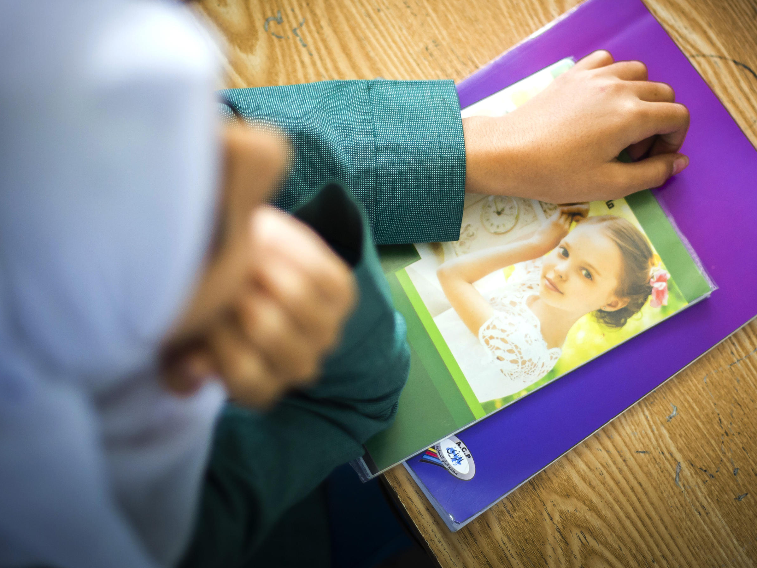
In this image, the depth of the purple plastic folder is roughly 0.44 meters.
Looking through the camera, point x=612, y=368 is about 0.43 meters away.
The distance separating point x=612, y=368 and point x=165, y=271 is roughly 0.28 meters.
Judging by eye, point x=566, y=446 is 0.43 meters from the camera.
The distance of the purple plastic folder at x=709, y=223 from point x=566, y=446 is about 0.15 meters.
Along the camera's viewing axis, point x=165, y=271 is 0.22 meters out.
The depth of point x=574, y=350 is 0.42 meters.
